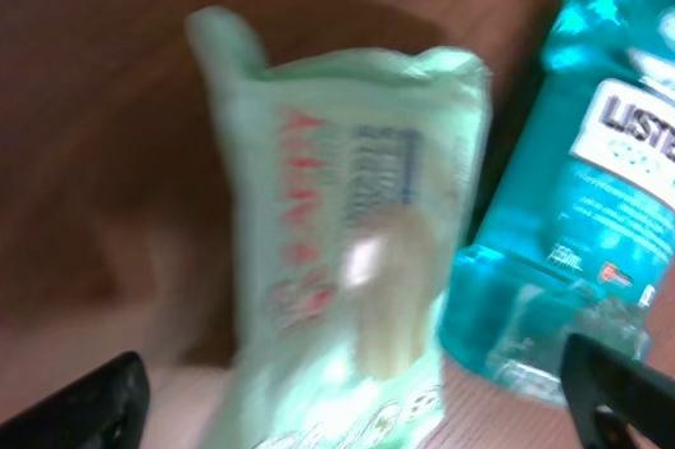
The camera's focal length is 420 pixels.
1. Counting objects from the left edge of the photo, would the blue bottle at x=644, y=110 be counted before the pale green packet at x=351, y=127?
no
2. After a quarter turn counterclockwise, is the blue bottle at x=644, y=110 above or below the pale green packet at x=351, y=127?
above
